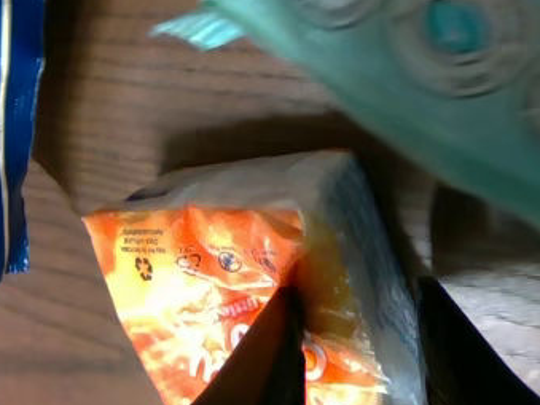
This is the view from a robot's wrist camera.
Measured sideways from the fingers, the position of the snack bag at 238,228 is 1.7 centimeters left.
